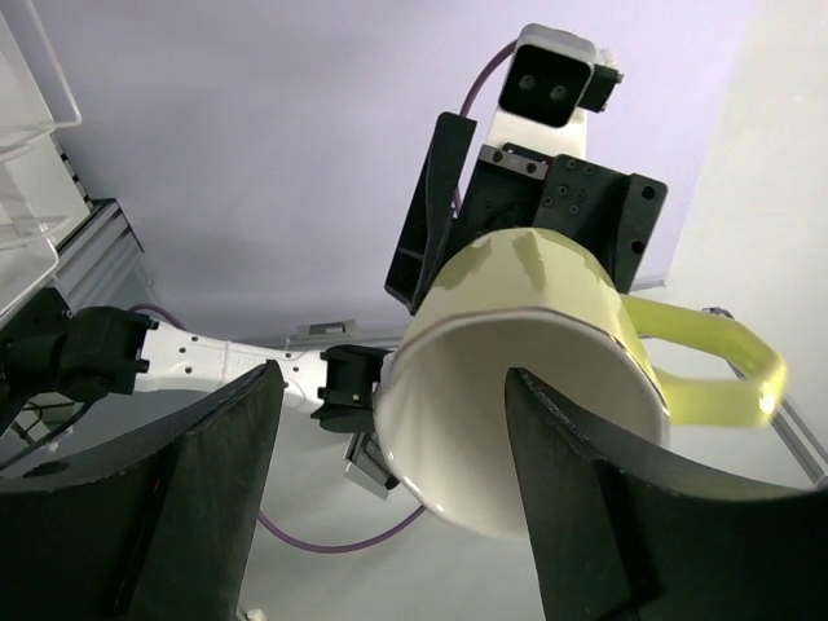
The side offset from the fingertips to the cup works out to 3 cm to the right.
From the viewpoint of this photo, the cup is 13 cm away.
